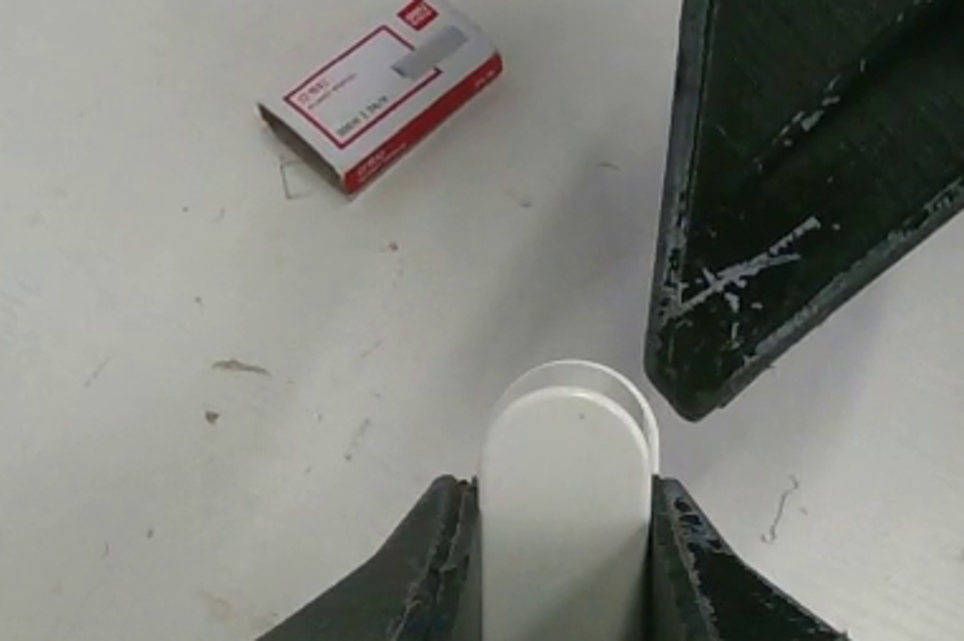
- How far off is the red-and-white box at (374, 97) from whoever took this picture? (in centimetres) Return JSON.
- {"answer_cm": 30.2}
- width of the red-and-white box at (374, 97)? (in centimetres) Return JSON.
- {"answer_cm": 3.9}
